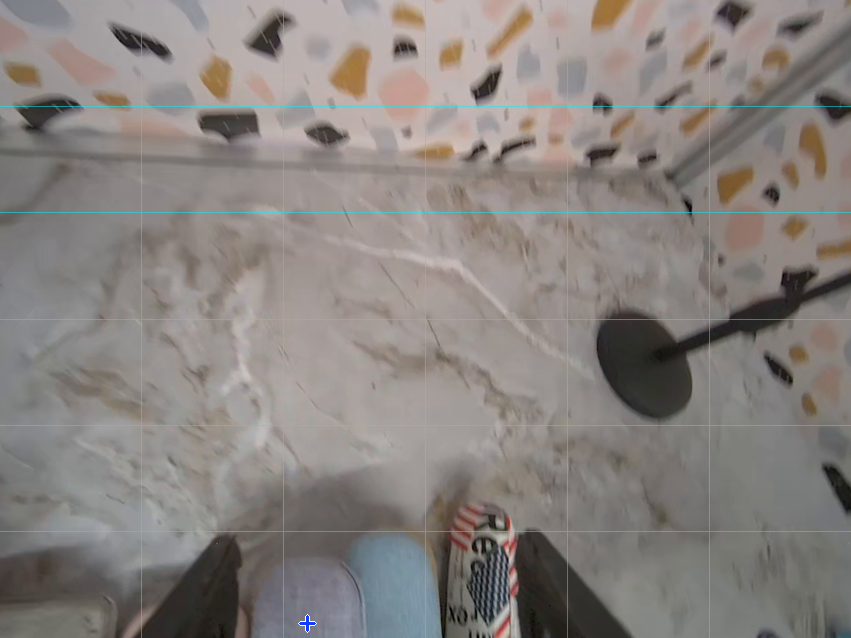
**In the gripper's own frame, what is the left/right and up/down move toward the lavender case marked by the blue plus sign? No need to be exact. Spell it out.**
four centimetres to the left, seventeen centimetres down

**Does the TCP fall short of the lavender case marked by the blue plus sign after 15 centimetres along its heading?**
no

